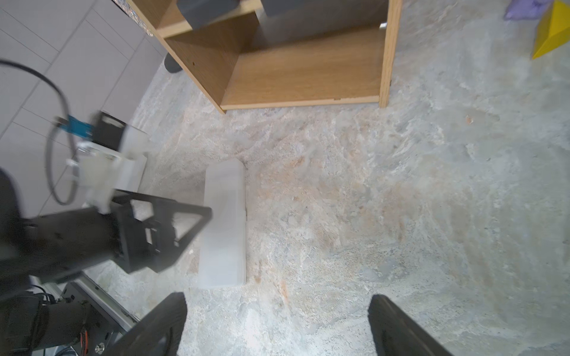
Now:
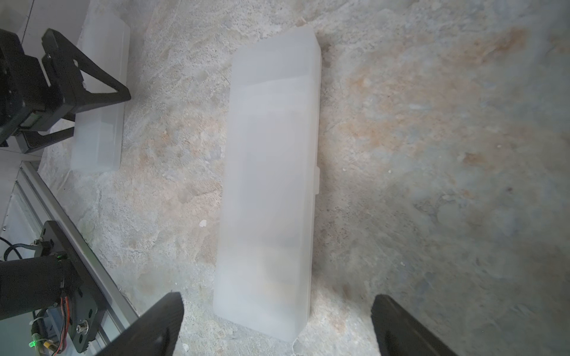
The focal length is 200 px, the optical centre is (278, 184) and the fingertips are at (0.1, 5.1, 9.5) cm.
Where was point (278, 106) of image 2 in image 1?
[226, 188]
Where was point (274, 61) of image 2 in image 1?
[223, 170]
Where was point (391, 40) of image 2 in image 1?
[268, 159]
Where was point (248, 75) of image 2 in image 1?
[213, 176]
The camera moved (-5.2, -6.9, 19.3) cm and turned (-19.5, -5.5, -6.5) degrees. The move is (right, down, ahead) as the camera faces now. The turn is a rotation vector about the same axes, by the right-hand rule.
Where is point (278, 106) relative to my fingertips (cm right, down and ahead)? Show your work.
Match in image 1: (226, 188)
Lens distortion: small
Corrected for the turn = (226, 188) rotated by (19.5, 5.5, 6.5) degrees = (248, 113)
Disparity in x = 248 - 278 = -30 px
Pixels from centre = 248 - 278 = -30 px
Depth = (focal length * move right - pixels from centre * move ahead) / disparity = (200 * (-5.2) - (-30) * 19.3) / (-30) = (-1040 - (-579)) / (-30) = -461 / (-30) = 15.4 cm
Right of the camera: about 0.0 cm
Down from the camera: about -5.6 cm
From the fingertips = (right, down, depth) - fingertips = (0.0, -5.6, 15.4) - (0.1, 5.1, 9.5) = (-0.1, -10.7, 5.9) cm
Would closing now pinch that exact spot? no
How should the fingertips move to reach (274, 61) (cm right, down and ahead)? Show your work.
Match in image 1: (223, 170)
Lens distortion: small, but non-square pixels can throw off triangulation
Depth: about 15.2 cm
Right of the camera: about -0.3 cm
Down from the camera: about -8.7 cm
From the fingertips = (right, down, depth) - fingertips = (-0.3, -8.7, 15.2) - (0.1, 5.1, 9.5) = (-0.4, -13.8, 5.7) cm
Would closing now pinch that exact spot? no
